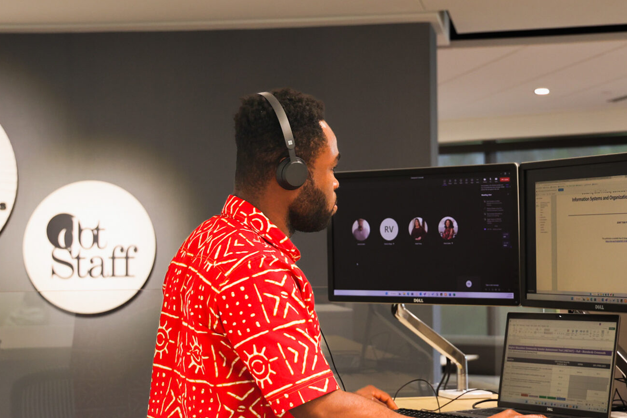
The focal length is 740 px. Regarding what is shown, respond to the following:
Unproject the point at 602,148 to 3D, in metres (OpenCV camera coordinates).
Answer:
(2.78, -0.58, 7.17)

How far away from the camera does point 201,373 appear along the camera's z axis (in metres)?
1.17

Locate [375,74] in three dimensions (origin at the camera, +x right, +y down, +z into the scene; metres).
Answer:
(0.33, -0.72, 3.94)

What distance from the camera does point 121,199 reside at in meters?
3.91

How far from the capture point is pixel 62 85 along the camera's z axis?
394 cm

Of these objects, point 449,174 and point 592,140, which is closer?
point 449,174

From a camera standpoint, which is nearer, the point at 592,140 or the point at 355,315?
the point at 355,315

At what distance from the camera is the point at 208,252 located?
1175 mm

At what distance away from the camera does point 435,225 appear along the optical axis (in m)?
1.84

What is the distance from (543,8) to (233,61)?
1637mm

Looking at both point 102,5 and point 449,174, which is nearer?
point 449,174

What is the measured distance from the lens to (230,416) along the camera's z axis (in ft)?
3.77

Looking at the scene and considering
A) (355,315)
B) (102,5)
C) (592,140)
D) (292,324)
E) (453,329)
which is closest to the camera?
(292,324)

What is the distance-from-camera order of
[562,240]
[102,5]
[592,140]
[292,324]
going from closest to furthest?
[292,324] → [562,240] → [102,5] → [592,140]

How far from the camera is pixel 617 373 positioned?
5.57 ft

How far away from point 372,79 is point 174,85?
1.06 metres

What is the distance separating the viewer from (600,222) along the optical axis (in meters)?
1.56

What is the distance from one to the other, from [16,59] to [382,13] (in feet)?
6.41

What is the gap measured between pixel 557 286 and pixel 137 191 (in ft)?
8.97

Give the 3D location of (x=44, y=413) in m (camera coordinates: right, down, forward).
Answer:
(-0.88, 0.67, 2.40)

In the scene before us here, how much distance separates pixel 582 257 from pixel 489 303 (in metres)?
0.25

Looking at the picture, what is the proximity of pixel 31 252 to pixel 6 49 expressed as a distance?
1093 millimetres

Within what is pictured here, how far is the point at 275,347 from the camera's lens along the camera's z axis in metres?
1.08
